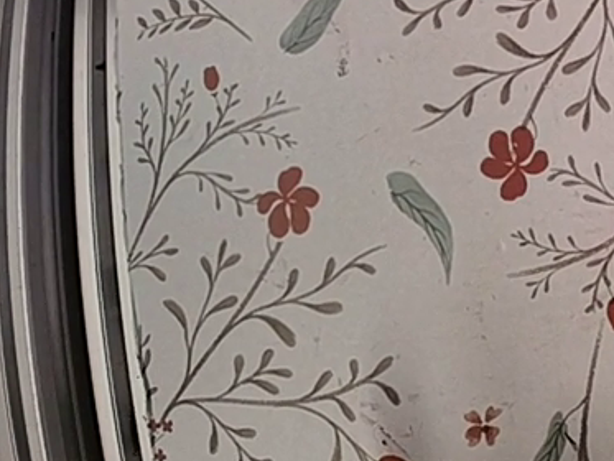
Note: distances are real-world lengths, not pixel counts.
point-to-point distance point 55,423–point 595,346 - 18 centimeters.
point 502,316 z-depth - 14 centimeters.
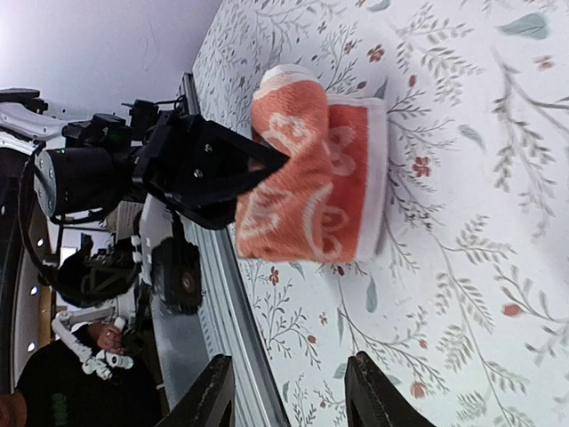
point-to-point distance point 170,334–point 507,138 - 73 centimeters.
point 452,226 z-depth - 16 centimeters.
